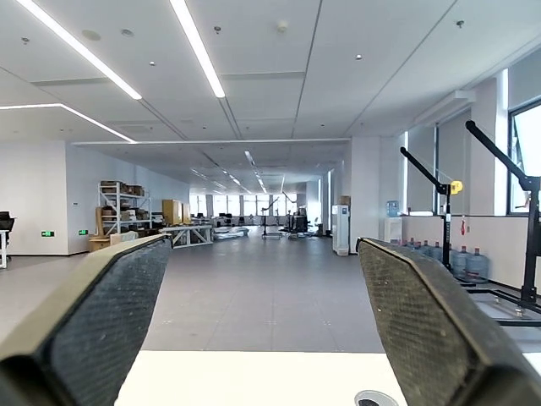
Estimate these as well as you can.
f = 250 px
In camera coordinates, the spot at (294, 374) has a depth of 365 mm.
In this image, the depth of the spot at (322, 393) is roughly 331 mm.
The scene depth at the spot at (427, 257) is 71 mm.
Comparing how far the spot at (377, 252) and the spot at (232, 364) are from the camera, the nearer is the spot at (377, 252).
The camera sees the spot at (139, 290) at a depth of 79 mm.
From the viewpoint of this photo, the spot at (63, 313) is 55 mm away.
